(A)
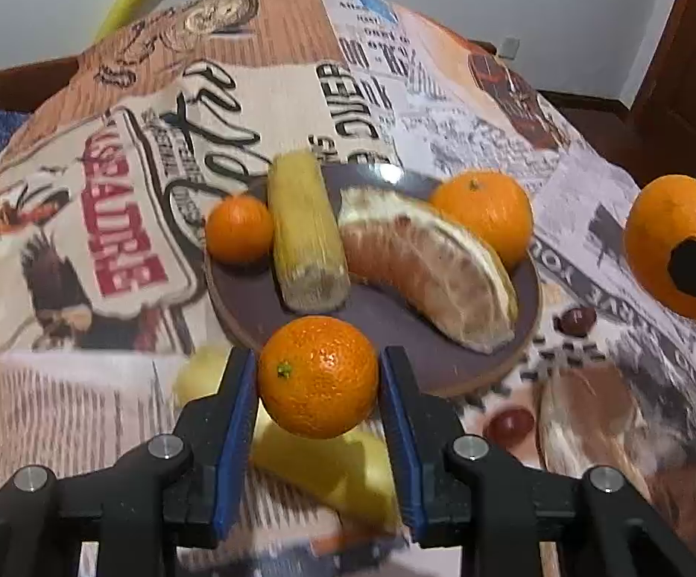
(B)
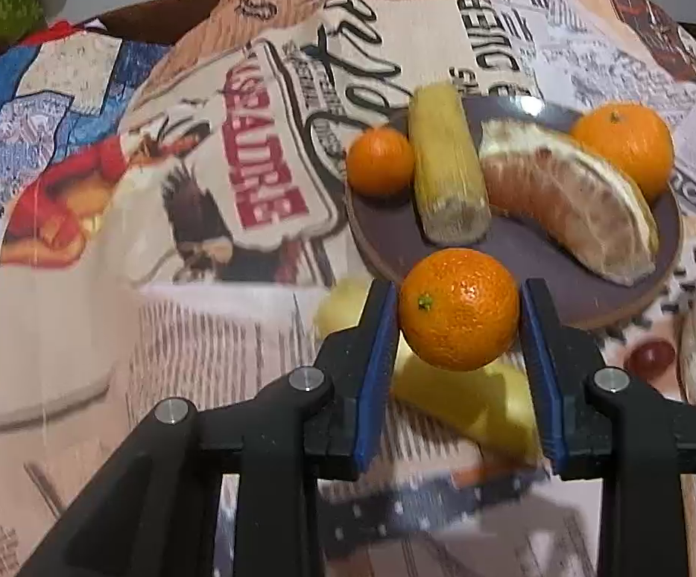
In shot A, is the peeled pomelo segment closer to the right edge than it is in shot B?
no
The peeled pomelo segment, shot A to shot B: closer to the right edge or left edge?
right edge
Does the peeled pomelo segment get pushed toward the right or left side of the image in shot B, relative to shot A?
right
